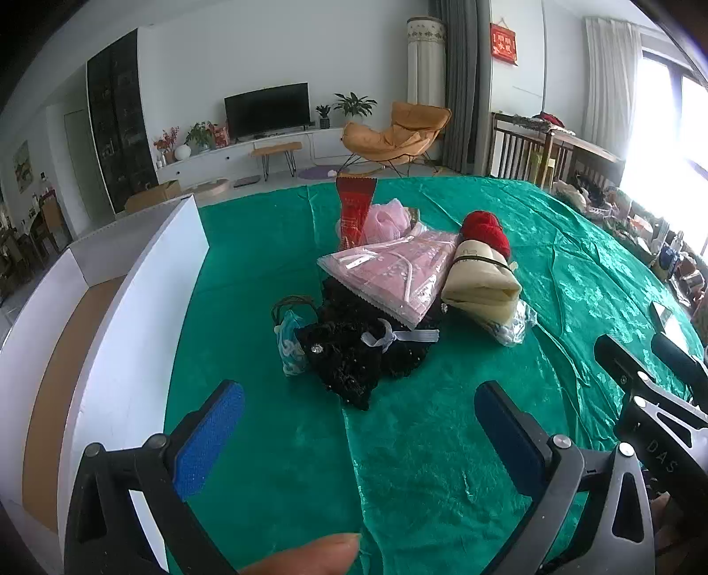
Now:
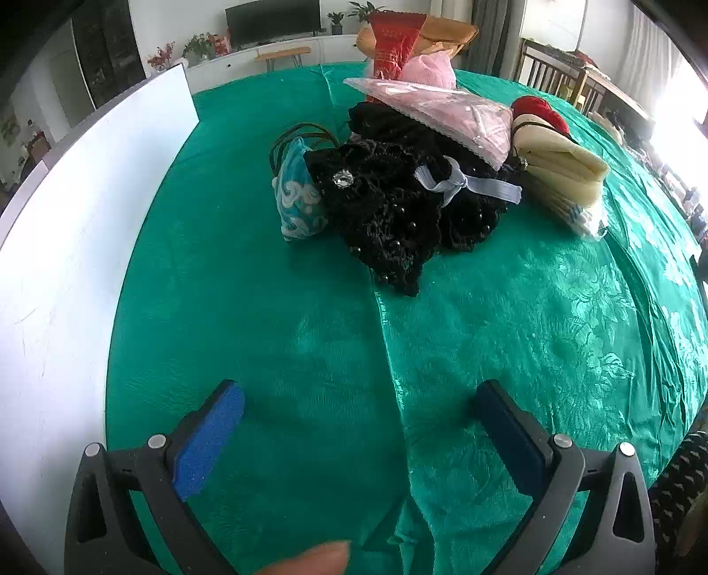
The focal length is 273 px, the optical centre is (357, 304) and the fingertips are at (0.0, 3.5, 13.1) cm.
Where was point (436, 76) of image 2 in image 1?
[388, 230]
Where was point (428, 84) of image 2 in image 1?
[380, 242]
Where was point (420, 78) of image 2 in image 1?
[374, 238]
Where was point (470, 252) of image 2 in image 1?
[407, 376]
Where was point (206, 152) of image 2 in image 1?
[219, 287]
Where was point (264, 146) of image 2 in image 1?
[265, 289]
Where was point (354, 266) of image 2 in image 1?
[329, 393]
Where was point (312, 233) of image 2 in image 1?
[302, 371]
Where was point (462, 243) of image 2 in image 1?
[400, 372]
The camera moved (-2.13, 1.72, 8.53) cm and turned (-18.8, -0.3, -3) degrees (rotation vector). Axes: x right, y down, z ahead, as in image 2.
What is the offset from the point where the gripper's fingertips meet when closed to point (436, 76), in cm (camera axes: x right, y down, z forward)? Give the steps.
Match in image 1: (388, 230)
Lens distortion: too large to triangulate
Depth ≈ 15.8 cm
Right of the camera ≈ 6.5 cm
Down from the camera ≈ -18.7 cm
Offset = (right, down, depth) - fingertips = (6.5, -18.7, 15.8) - (0.0, 3.5, 13.1) = (6.5, -22.2, 2.7) cm
Would the fingertips close on that exact spot? no
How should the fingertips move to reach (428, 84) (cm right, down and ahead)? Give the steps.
Match in image 1: (380, 242)
Lens distortion: too large to triangulate
Depth ≈ 15.6 cm
Right of the camera ≈ 5.5 cm
Down from the camera ≈ -17.1 cm
Offset = (right, down, depth) - fingertips = (5.5, -17.1, 15.6) - (0.0, 3.5, 13.1) = (5.5, -20.6, 2.5) cm
Would the fingertips close on that exact spot? no
